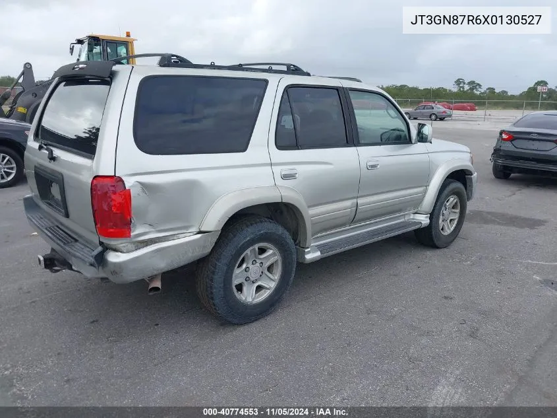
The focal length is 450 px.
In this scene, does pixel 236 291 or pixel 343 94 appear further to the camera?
pixel 343 94

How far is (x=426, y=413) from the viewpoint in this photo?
260 cm

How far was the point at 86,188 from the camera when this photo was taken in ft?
9.30

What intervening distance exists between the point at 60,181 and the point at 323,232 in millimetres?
2148

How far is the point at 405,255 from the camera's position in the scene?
5102mm

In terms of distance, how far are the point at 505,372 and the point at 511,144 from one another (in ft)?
24.5

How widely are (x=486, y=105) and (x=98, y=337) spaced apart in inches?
1659

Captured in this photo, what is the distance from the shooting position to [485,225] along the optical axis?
252 inches

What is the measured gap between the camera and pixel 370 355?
3133 millimetres

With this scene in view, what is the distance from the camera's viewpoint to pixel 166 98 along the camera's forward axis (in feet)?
9.87

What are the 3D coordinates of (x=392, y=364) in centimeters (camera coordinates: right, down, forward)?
(77, 104, 304)

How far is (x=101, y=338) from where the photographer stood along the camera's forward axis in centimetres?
329

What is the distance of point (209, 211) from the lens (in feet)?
10.1

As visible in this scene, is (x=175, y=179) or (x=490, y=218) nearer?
(x=175, y=179)

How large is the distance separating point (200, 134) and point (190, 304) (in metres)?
1.51

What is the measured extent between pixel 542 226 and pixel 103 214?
604 cm

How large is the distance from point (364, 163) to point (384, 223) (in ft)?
2.65

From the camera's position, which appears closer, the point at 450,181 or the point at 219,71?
the point at 219,71

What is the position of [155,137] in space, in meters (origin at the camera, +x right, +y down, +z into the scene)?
(-0.79, -0.46, 2.91)

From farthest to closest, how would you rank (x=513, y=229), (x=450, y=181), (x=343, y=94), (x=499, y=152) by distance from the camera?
(x=499, y=152), (x=513, y=229), (x=450, y=181), (x=343, y=94)

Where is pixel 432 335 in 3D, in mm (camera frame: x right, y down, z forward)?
(1159, 950, 3402)

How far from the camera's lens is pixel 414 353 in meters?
3.16

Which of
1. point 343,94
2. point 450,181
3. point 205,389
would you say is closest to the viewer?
point 205,389
